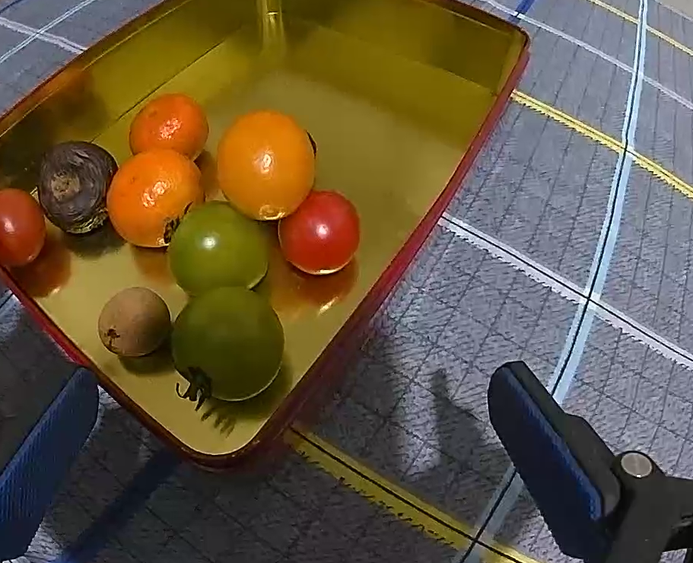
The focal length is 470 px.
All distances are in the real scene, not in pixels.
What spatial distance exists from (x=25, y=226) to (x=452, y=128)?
20.9cm

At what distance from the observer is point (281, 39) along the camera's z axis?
10.26 inches

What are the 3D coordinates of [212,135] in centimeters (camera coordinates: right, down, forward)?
(-6.6, -7.2, 21.7)

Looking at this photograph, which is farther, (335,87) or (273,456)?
(335,87)

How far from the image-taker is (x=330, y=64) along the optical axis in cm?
25.0

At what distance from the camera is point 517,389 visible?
100 mm

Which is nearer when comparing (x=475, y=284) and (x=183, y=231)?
(x=183, y=231)

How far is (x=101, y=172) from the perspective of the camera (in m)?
0.173

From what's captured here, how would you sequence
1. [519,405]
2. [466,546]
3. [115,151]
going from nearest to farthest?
[519,405] < [466,546] < [115,151]

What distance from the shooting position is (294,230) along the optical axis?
164mm

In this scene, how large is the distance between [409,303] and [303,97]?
0.128 m

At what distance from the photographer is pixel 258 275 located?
0.160m

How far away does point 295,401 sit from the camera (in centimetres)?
11.1

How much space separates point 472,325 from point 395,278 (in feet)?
0.198

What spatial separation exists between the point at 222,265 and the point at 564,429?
114 millimetres

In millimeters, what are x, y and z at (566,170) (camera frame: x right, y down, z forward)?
(116, -54, 220)

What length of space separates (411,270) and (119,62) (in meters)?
0.176

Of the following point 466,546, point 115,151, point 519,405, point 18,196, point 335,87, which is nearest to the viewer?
point 519,405

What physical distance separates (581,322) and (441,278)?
0.210 feet

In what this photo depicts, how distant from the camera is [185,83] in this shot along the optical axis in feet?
0.775

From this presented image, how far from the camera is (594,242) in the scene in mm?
199

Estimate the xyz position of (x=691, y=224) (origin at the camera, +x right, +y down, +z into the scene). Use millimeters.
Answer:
(195, -25, 209)
